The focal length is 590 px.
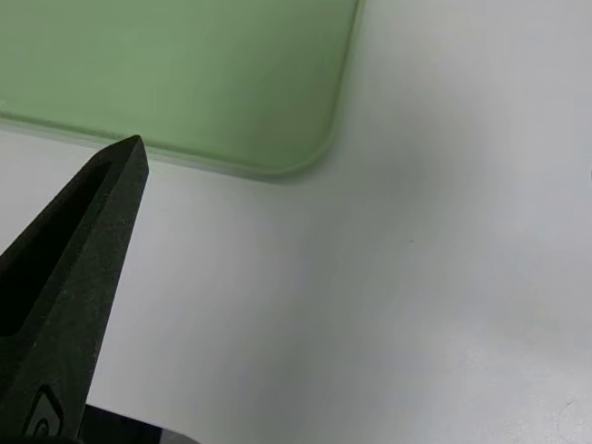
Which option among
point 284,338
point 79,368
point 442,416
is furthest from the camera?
point 284,338

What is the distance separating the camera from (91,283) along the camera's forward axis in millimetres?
92

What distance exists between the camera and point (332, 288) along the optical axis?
308mm

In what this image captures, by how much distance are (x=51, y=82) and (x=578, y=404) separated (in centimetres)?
33.6

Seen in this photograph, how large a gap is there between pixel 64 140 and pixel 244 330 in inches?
6.12

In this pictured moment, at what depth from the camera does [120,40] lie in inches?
13.61

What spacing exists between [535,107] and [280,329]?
0.174m

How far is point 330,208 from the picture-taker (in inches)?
12.26

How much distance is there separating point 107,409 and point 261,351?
9.3 cm

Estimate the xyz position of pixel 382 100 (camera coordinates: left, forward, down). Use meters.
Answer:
(-0.046, 0.309, -0.065)

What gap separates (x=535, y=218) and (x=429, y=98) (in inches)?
3.20

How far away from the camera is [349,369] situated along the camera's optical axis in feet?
0.994

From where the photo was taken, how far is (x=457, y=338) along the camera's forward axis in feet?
0.957

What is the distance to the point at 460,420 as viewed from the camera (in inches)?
11.35

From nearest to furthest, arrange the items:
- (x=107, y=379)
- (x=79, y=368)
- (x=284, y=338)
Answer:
(x=79, y=368) < (x=284, y=338) < (x=107, y=379)

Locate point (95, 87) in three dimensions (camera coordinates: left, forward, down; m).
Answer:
(0.118, 0.347, -0.080)

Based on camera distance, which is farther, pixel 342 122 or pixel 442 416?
pixel 342 122

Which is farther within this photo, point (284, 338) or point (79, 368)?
point (284, 338)

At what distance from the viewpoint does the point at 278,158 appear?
0.319 meters

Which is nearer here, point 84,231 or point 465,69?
point 84,231

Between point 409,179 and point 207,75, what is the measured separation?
0.419 ft

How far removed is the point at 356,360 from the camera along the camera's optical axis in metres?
0.302

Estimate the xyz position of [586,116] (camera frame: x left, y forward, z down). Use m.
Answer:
(-0.145, 0.285, -0.052)
